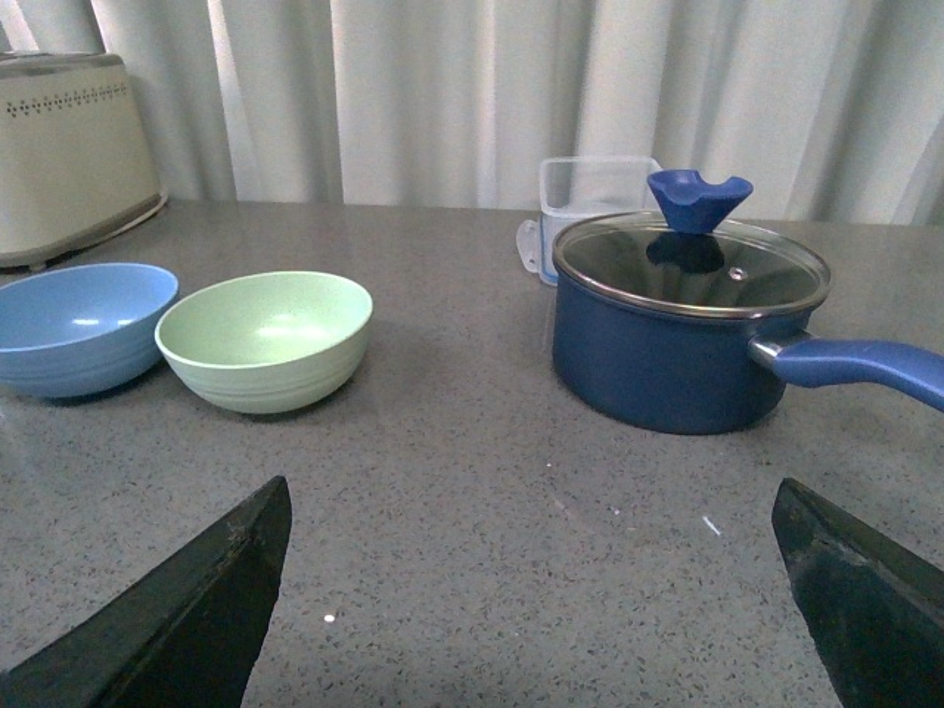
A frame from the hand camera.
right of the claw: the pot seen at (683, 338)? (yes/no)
yes
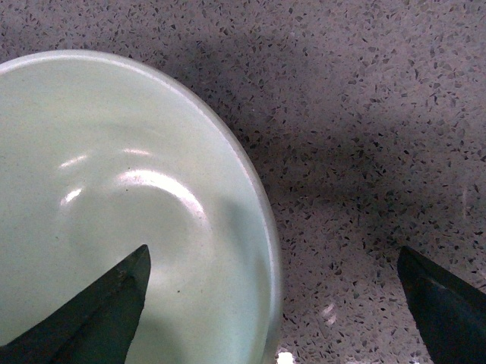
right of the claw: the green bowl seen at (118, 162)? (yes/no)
no
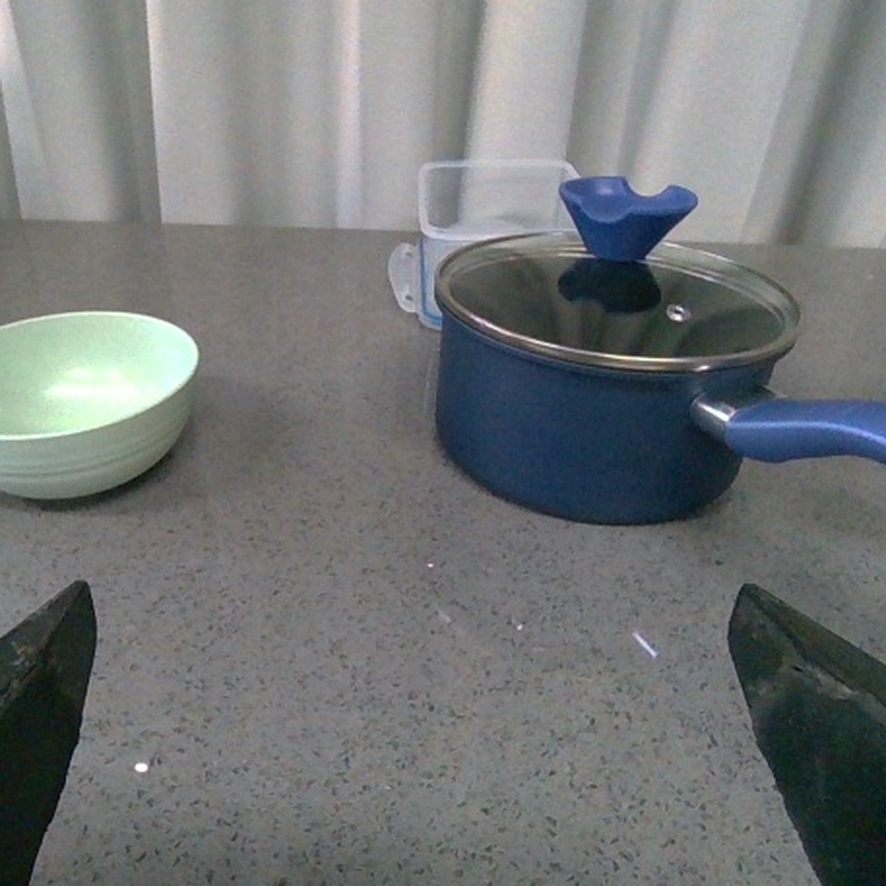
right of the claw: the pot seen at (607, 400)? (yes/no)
yes
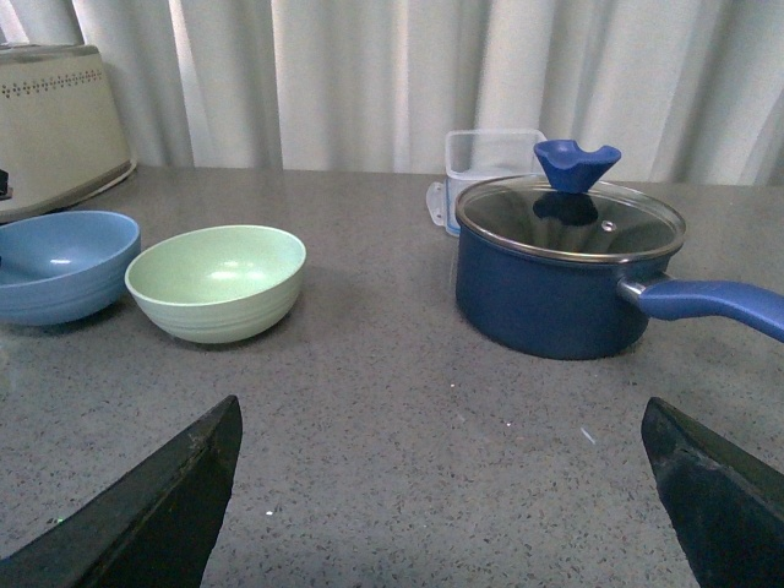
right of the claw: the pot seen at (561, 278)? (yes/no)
yes
